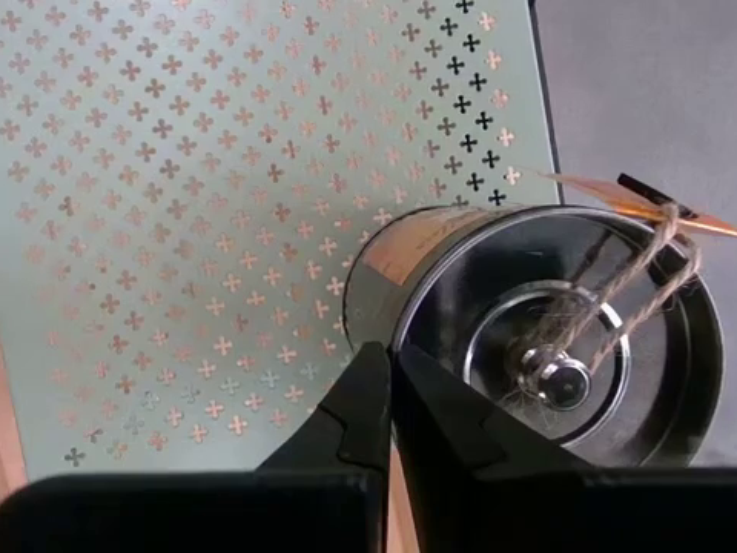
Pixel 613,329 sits 115 millimetres from the camera.
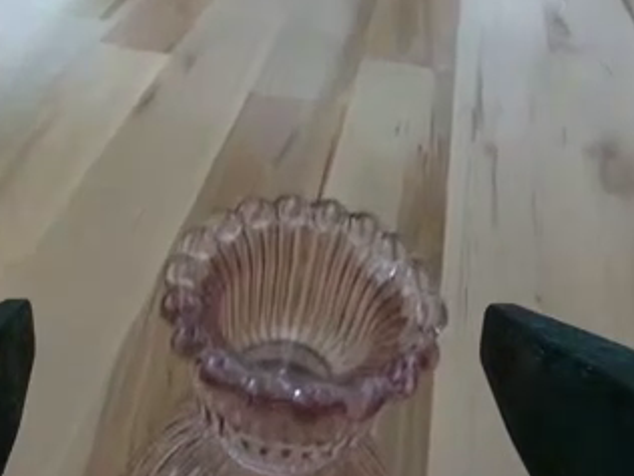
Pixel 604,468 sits 86 millimetres from the camera.
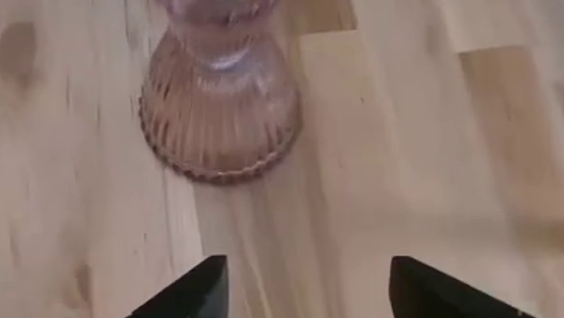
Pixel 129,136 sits 193 millimetres from the camera.
